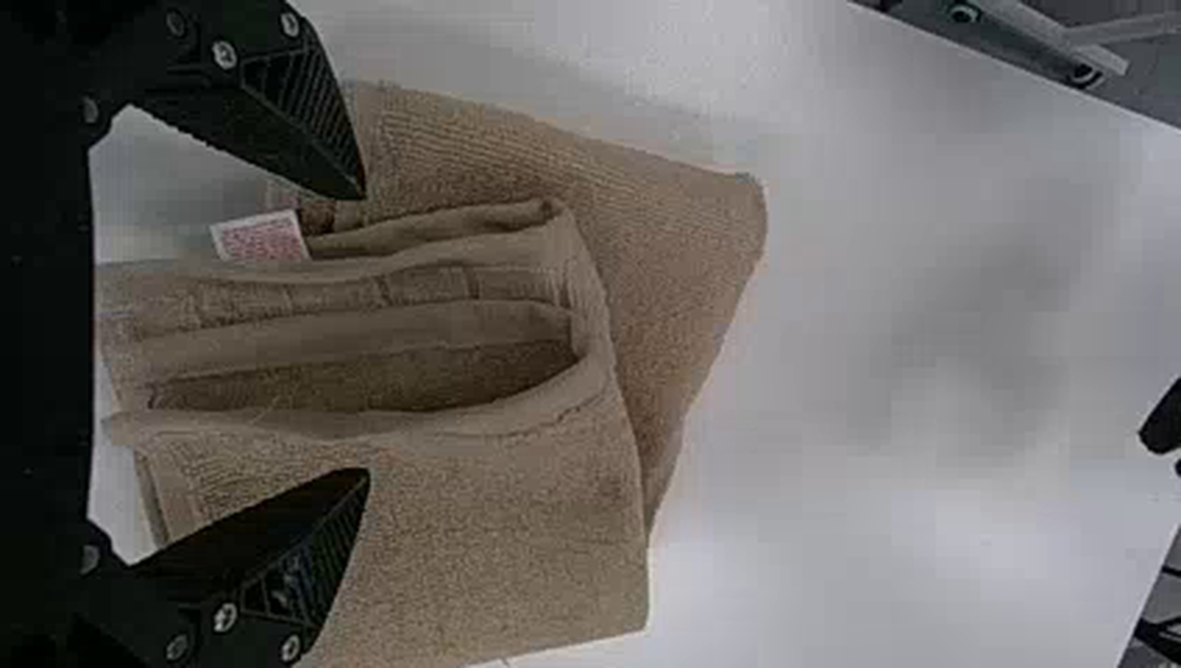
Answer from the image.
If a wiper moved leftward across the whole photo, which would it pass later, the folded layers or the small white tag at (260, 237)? the small white tag
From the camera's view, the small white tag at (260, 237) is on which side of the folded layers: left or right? left
